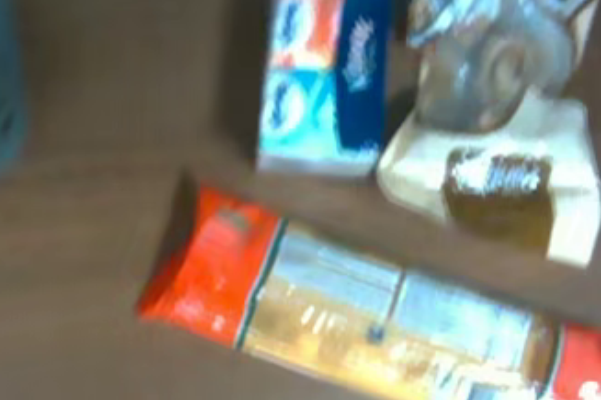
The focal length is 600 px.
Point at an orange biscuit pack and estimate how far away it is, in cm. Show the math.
Pixel: (473, 360)
Endpoints: (371, 395), (415, 270)
Span in pixels = √((415 − 371)² + (395 − 270)²) = 133 px
True span ≈ 8.1 cm
Distance = focal length × true span / span in pixels = 600 × 8.1 / 133 = 36.5 cm
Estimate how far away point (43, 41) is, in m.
0.427
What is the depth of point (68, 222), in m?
0.405
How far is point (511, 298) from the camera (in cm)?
39.1
